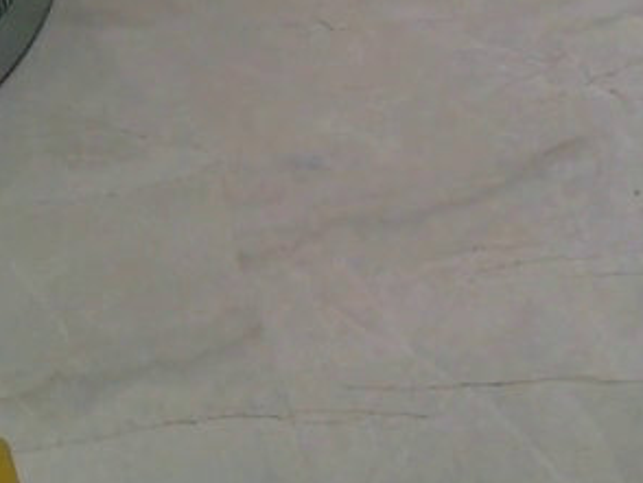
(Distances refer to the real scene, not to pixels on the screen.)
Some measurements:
Pixel (296, 361) and pixel (211, 481) sit about 32 mm from each other.
The 3D distance between pixel (333, 230) and pixel (475, 381) comes to 55 mm.
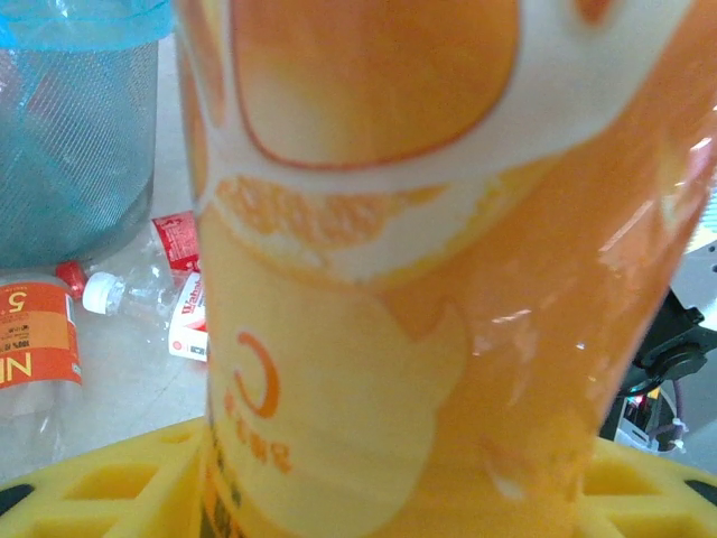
Pixel (437, 471) and pixel (114, 409) sit about 344 mm from each other.
The 3D distance between pixel (114, 163) and pixel (66, 456) comes to 218 mm.
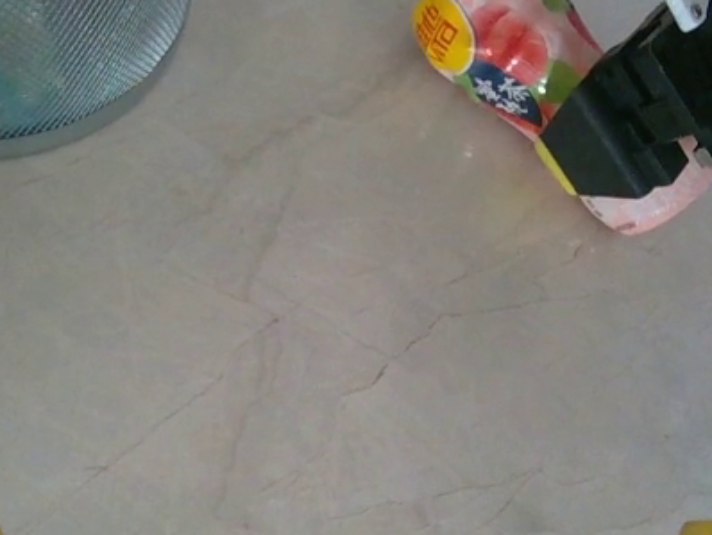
Pixel (183, 31) and pixel (478, 340) sit about 213 mm from each other.
The 3D distance between pixel (372, 340) and pixel (476, 403) comes to 58 mm.
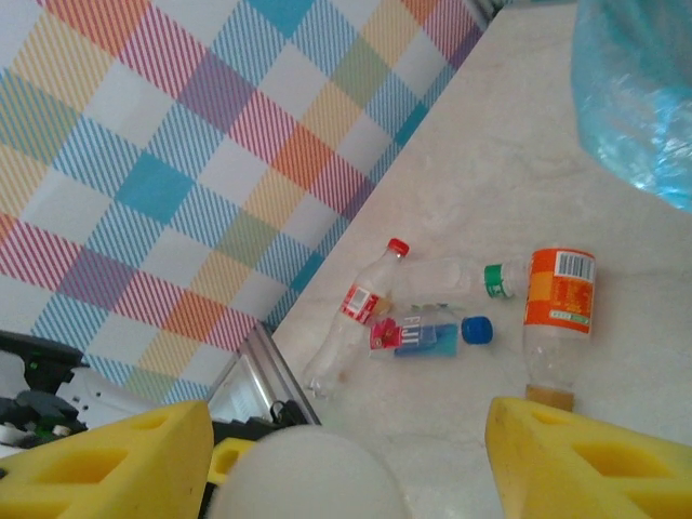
Pixel (300, 188) and pixel (265, 241) sit about 115 mm from each other.
The 3D distance between pixel (431, 349) and pixel (23, 368) comes to 448 mm.
